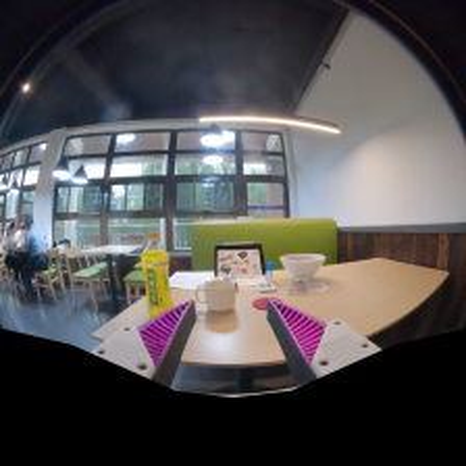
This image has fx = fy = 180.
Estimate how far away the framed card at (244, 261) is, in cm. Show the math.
Physical size ~ 24.4 cm
Edge pixels: (215, 261), (263, 261)
Apparent size = 263 - 215 = 48 px
Distance = focal length * physical size / apparent size = 180 * 24.4 / 48 = 91.5 cm
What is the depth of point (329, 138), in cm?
189.5
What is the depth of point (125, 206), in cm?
304.0
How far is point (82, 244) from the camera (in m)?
2.717
